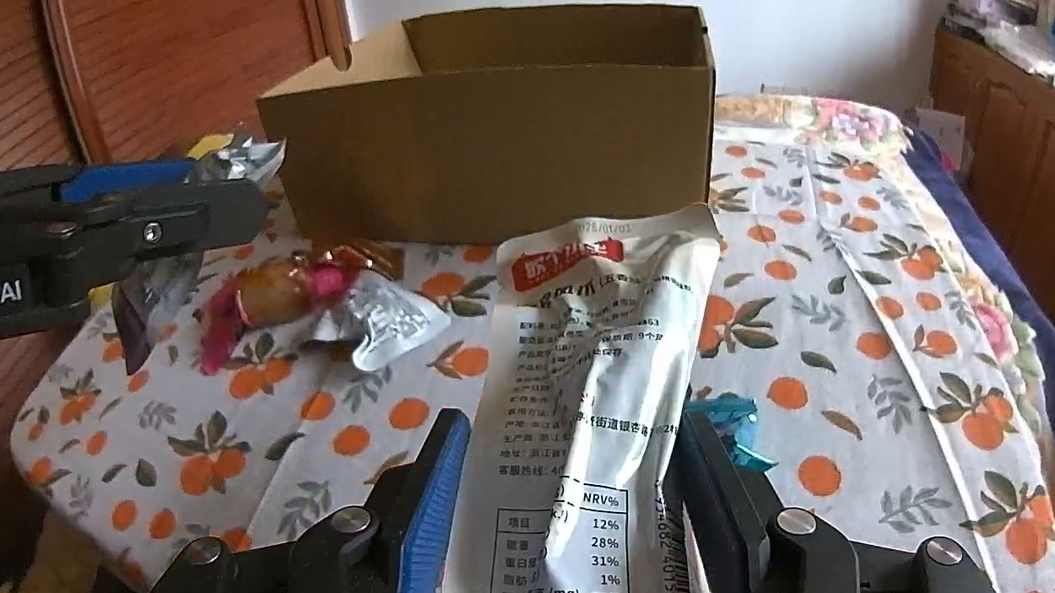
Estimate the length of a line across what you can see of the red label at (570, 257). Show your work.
True span ≈ 3.6 cm
Edge pixels: (512, 276), (621, 242)
Span in pixels = √((621 − 512)² + (276 − 242)²) = 114 px
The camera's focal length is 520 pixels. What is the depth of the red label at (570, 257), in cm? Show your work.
Depth = focal length × true span ÷ span in pixels = 520 × 3.6 ÷ 114 = 16.4 cm
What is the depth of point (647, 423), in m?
0.10
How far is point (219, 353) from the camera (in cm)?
27.7
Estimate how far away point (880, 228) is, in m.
0.34
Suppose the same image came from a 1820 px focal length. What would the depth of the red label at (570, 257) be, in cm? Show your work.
Depth = focal length × true span ÷ span in pixels = 1820 × 3.6 ÷ 114 = 57.5 cm
